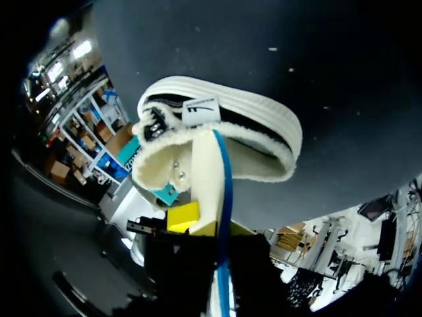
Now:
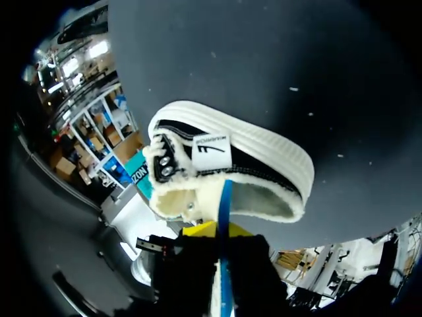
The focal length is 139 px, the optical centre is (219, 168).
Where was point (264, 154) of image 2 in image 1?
[251, 111]
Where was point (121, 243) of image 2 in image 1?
[122, 239]
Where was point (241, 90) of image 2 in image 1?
[225, 59]
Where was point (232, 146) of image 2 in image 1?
[220, 106]
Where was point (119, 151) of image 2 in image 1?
[111, 146]
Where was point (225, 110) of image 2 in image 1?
[211, 80]
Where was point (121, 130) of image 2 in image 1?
[112, 125]
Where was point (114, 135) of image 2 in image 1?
[105, 131]
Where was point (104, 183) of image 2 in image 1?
[99, 181]
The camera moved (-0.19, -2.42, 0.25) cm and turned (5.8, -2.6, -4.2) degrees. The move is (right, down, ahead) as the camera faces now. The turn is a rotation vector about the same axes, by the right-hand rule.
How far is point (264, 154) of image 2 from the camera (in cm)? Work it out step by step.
Match in image 1: (251, 111)
Lens distortion: too large to triangulate
Estimated depth ~ 11.3 cm
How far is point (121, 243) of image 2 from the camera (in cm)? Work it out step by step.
Match in image 1: (122, 239)
Lens distortion: too large to triangulate
Estimated depth ~ 270.8 cm
